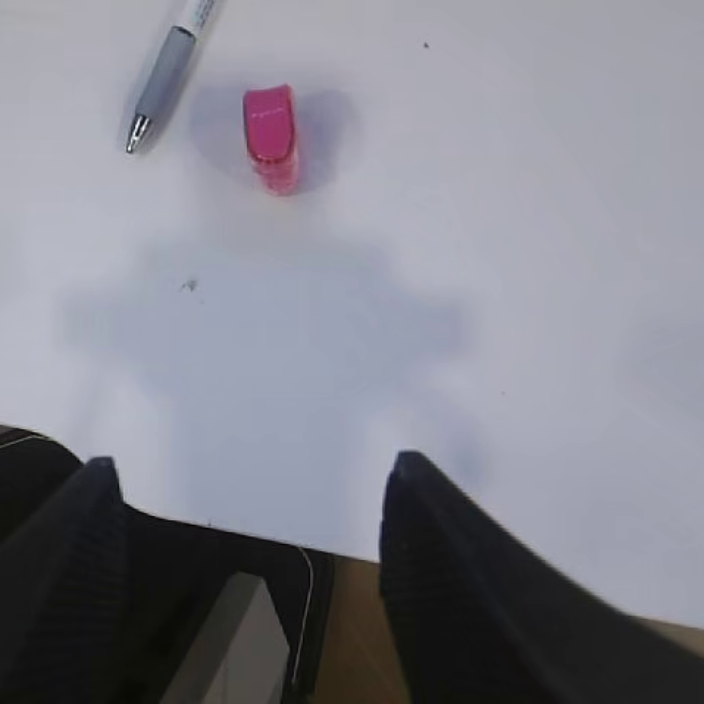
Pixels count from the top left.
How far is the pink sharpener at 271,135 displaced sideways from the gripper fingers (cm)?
Right by 1.2cm.
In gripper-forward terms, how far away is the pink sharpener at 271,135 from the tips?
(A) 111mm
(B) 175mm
B
